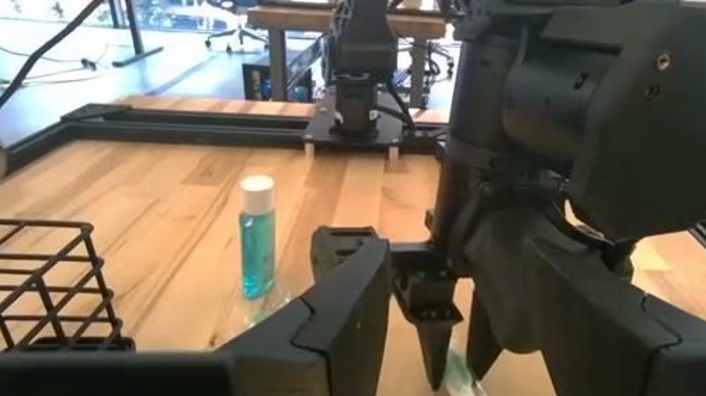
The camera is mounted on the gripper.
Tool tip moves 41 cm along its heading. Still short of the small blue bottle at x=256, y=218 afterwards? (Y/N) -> N
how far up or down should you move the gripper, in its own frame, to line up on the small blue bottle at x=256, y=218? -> 8.6 cm down
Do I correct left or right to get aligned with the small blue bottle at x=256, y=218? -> left
